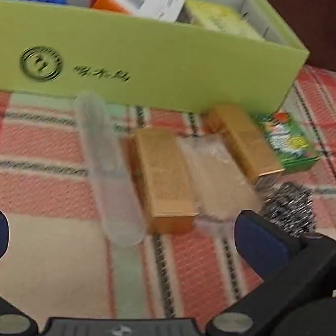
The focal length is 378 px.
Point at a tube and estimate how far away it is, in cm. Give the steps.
Pixel: (107, 169)
Endpoints: (87, 177), (127, 165)
Span in the image = sqrt((127 - 87)^2 + (177 - 165)^2) = 42 px
Actual span: about 3.0 cm
Depth = focal length * actual span / span in the image = 378 * 3.0 / 42 = 27.0 cm
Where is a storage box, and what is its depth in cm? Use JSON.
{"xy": [146, 63], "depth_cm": 30.9}
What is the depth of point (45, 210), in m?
0.244
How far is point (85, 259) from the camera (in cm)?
22.3
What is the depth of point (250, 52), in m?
0.305
